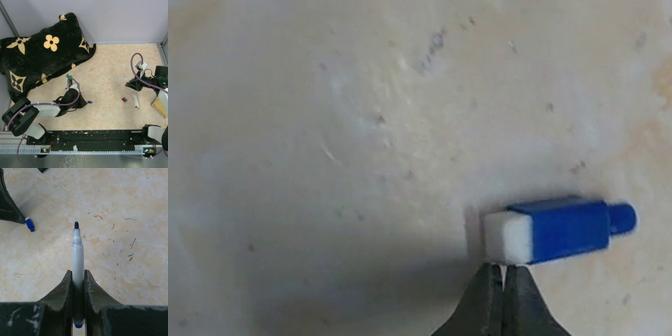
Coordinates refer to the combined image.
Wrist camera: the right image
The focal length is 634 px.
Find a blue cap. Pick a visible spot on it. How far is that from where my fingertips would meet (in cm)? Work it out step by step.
Where the fingertips would meet: at (503, 282), depth ~ 14.9 cm
Blue cap: at (557, 229), depth ~ 15.1 cm
Forward = object depth - fingertip depth = 15.1 - 14.9 = 0.2 cm
Right of the fingertips ~ 1.3 cm
Down from the fingertips ~ -1.2 cm
Total distance = sqrt(forward**2 + right**2 + down**2) = sqrt(0.2**2 + 1.3**2 + (-1.2)**2) = 1.8 cm
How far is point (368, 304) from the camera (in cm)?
13.8
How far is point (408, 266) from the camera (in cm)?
14.2
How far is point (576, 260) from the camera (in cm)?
16.8
